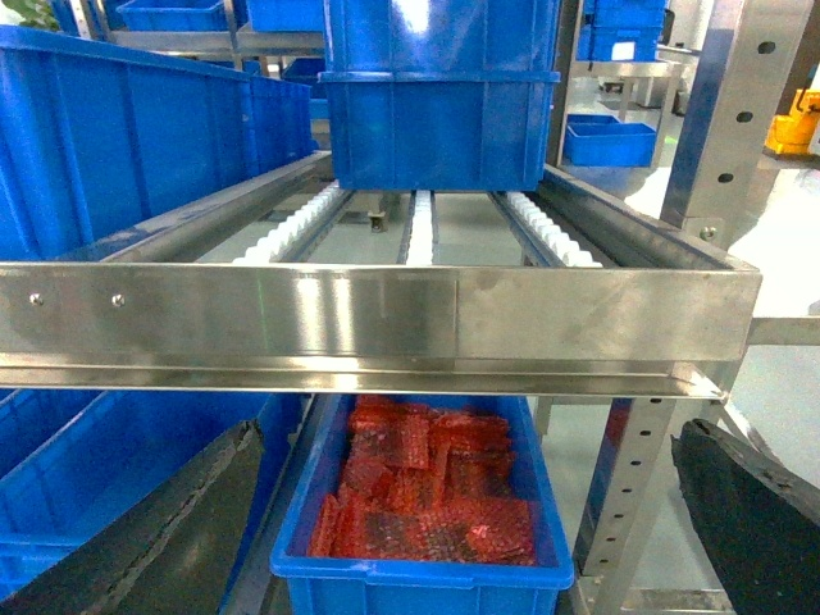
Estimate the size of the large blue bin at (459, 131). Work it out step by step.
Real size ~ 31.9 cm
Endpoints: (331, 131), (546, 131)
Apparent size = 546 - 331 = 215 px
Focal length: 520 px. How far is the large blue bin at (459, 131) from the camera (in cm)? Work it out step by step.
Depth = focal length * real size / apparent size = 520 * 31.9 / 215 = 77.2 cm
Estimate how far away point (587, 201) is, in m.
0.648
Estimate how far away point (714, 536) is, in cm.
8.8
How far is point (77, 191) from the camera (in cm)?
40.7
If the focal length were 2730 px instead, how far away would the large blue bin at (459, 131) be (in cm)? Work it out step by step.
Depth = focal length * real size / apparent size = 2730 * 31.9 / 215 = 405.1 cm
